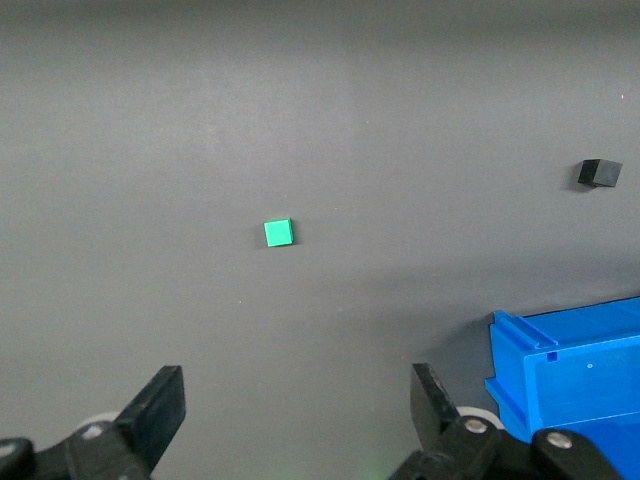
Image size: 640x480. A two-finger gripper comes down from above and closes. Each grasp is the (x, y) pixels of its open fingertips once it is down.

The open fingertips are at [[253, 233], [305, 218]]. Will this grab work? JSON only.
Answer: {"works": true}

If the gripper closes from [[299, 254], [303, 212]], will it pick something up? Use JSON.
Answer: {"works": false, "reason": "slips"}

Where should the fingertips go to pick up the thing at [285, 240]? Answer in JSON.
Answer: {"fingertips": [[261, 234], [298, 228]]}

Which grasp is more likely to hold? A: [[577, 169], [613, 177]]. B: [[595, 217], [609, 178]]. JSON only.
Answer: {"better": "A", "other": "finger_hits_object"}

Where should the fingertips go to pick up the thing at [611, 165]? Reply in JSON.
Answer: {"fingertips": [[592, 189], [597, 156]]}

